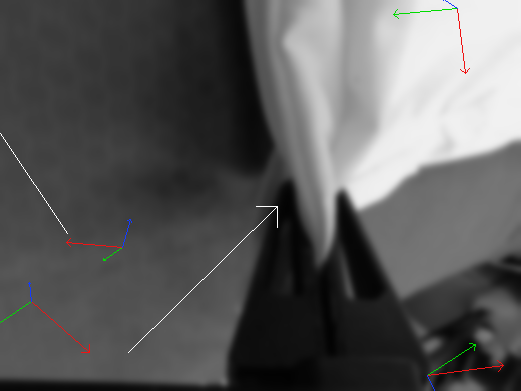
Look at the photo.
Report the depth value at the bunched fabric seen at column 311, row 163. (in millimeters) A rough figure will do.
Approximately 96 millimeters
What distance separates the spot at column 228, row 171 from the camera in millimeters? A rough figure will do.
Approximately 127 millimeters
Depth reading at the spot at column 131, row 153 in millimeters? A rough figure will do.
Approximately 105 millimeters
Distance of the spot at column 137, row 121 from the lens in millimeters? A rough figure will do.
Approximately 102 millimeters
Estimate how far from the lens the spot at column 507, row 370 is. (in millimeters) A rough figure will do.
Approximately 547 millimeters
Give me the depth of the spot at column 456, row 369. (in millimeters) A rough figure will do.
Approximately 595 millimeters
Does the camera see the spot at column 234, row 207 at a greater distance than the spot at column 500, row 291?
No
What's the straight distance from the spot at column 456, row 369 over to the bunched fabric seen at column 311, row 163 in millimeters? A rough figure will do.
Approximately 673 millimeters
